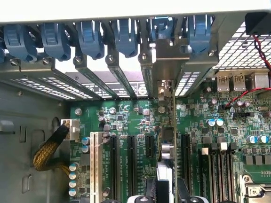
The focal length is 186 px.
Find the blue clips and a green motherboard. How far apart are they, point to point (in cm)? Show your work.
Blue clips: pixel (89, 35), depth ~ 9.9 cm
Green motherboard: pixel (226, 141), depth ~ 21.2 cm
Difference across the image ~ 14.1 cm
Depth difference = 21.2 - 9.9 = 11.3 cm
Total distance = sqrt(difference across the image**2 + depth difference**2) = sqrt(14.1**2 + 11.3**2) = 18.1 cm
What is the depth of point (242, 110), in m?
0.214
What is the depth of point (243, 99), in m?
0.213
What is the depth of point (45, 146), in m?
0.152
